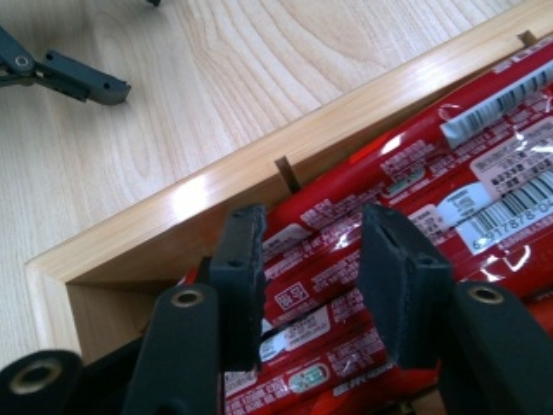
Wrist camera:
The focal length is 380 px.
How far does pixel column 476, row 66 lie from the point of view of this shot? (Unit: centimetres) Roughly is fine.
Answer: 9 cm
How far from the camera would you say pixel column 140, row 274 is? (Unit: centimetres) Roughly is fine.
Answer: 12 cm
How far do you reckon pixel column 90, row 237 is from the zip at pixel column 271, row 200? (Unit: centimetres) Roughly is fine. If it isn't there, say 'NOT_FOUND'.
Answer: NOT_FOUND
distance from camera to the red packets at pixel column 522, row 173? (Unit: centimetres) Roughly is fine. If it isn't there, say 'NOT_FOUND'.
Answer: 9 cm
